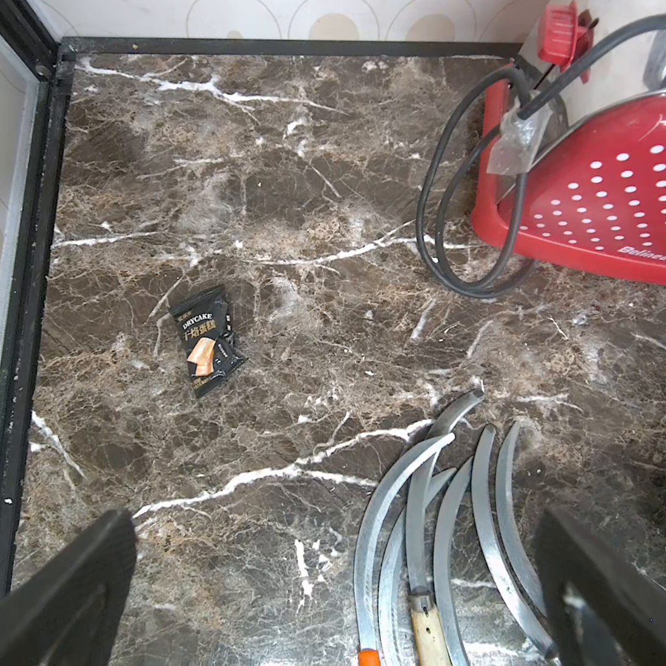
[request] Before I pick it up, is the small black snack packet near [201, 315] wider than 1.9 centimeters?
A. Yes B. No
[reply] A
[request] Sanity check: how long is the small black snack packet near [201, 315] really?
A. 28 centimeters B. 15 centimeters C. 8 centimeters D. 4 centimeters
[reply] C
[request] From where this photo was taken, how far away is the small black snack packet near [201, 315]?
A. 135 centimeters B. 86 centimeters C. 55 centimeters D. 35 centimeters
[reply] D
